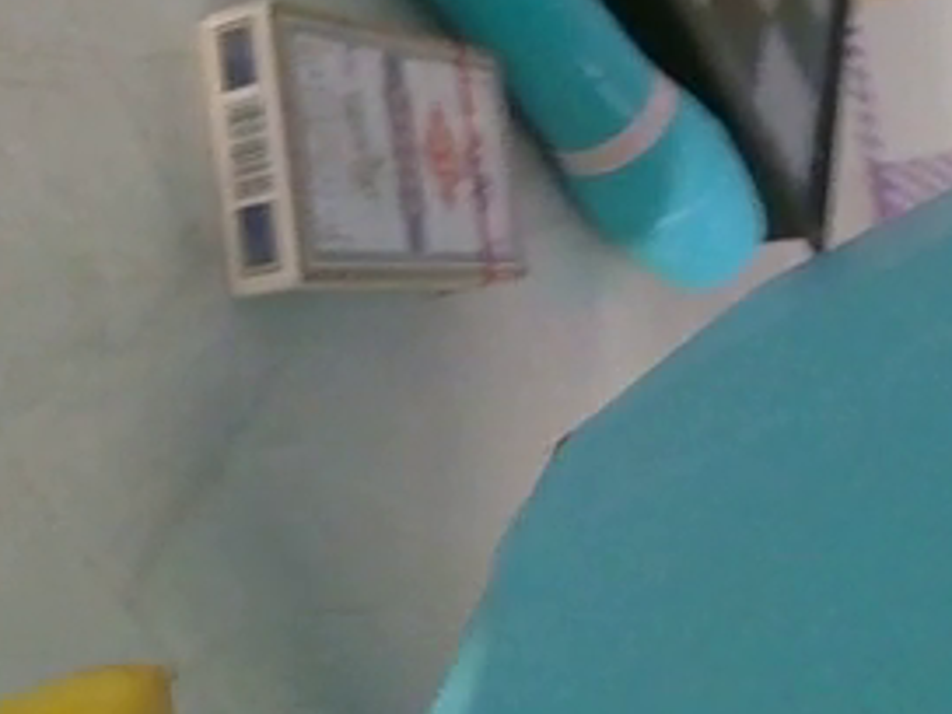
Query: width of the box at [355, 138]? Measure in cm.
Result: 5.8 cm
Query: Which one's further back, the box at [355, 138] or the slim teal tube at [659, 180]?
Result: The slim teal tube
